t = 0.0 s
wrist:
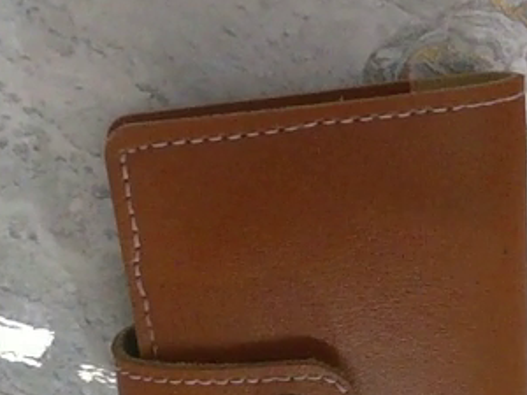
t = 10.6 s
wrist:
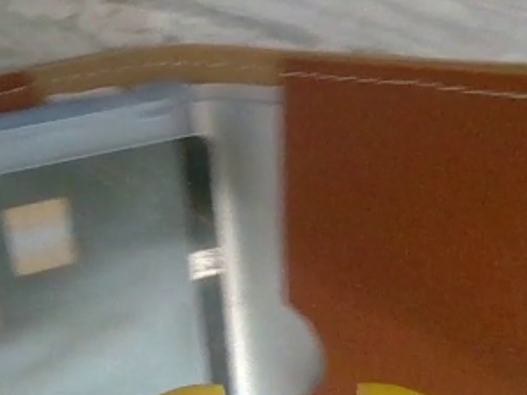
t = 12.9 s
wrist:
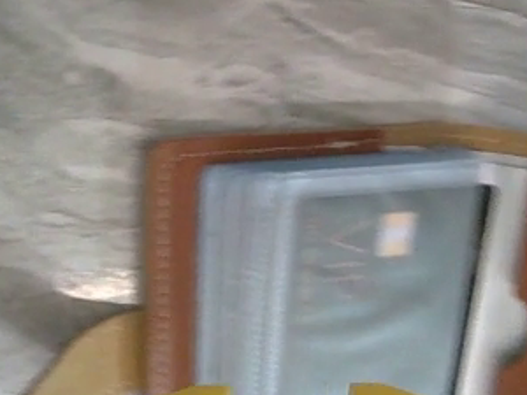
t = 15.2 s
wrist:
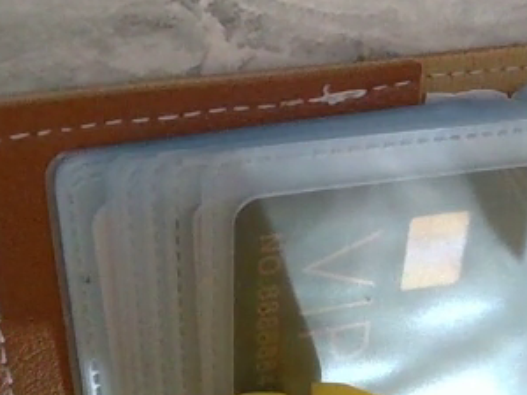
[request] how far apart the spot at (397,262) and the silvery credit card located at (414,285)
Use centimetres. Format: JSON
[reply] {"result_cm": 0.5}
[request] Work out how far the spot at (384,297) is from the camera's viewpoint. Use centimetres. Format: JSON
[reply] {"result_cm": 8.8}
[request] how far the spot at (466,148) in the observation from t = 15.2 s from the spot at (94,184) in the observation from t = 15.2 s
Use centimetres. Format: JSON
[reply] {"result_cm": 4.3}
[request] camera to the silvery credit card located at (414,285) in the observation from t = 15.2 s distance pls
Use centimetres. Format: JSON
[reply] {"result_cm": 8.8}
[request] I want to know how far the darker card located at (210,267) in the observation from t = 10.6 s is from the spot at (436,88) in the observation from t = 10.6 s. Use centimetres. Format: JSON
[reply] {"result_cm": 5.2}
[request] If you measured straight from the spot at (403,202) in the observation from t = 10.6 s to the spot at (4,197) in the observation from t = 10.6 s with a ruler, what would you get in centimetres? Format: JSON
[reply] {"result_cm": 5.9}
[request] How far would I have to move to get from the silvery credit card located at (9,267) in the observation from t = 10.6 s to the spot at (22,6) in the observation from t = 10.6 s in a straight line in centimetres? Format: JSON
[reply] {"result_cm": 4.0}
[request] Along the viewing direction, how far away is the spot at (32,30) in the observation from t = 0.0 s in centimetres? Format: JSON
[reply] {"result_cm": 12.5}
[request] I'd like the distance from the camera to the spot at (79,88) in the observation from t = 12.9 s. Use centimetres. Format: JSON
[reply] {"result_cm": 14.0}
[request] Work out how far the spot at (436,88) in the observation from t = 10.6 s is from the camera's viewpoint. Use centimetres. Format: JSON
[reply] {"result_cm": 9.4}
